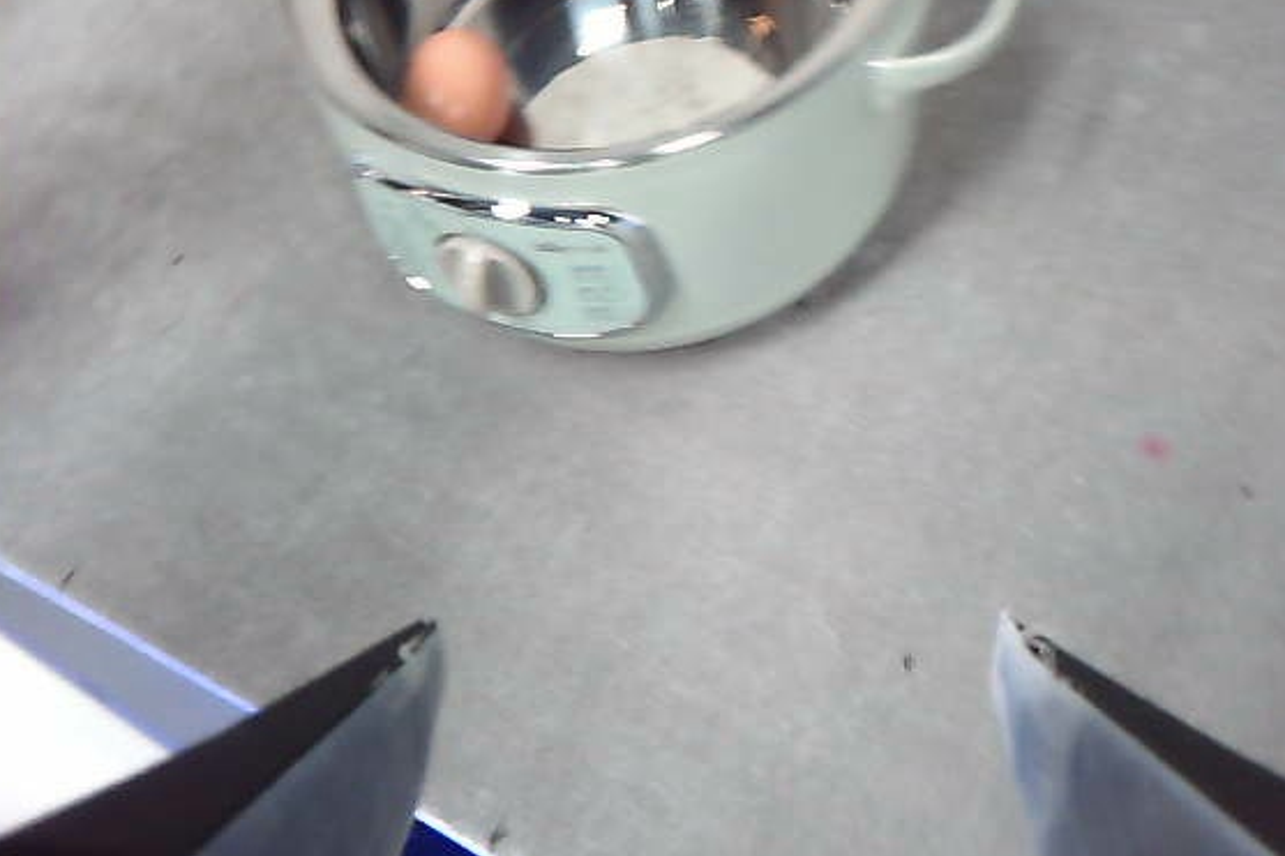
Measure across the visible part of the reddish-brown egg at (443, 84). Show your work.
True size ~ 4.4 cm
Endpoints: (404, 84), (513, 84)
Size in pixels = 513 - 404 = 109 px
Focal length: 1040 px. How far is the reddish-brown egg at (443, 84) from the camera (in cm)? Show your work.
Distance from the camera = focal length * true size / size in pixels = 1040 * 4.4 / 109 = 42.0 cm
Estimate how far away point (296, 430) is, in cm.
45.2
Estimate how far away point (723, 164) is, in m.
0.341
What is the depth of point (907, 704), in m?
0.381
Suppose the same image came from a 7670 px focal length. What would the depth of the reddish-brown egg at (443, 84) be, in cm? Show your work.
Distance from the camera = focal length * true size / size in pixels = 7670 * 4.4 / 109 = 309.6 cm
